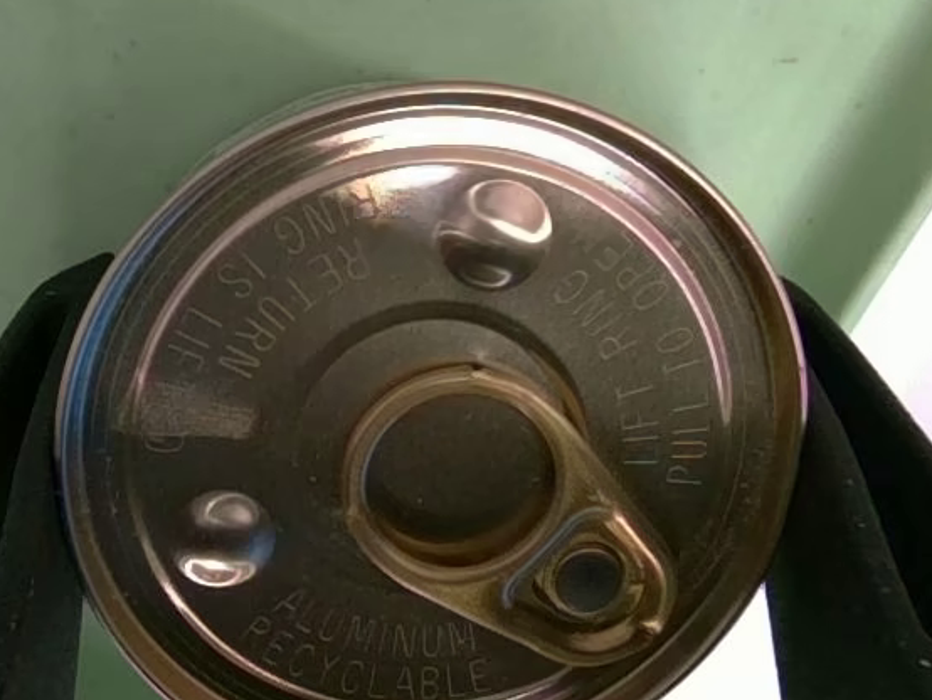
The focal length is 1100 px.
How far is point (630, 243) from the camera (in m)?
0.093
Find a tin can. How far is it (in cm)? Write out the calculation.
Location: (433, 404)
Edge pixels: (58, 432), (799, 432)
Apparent size = 799 - 58 = 741 px
Physical size ≈ 6.5 cm
Distance from the camera = focal length × physical size / apparent size = 1100 × 6.5 / 741 = 9.6 cm
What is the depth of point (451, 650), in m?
0.098
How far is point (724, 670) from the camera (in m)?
0.156
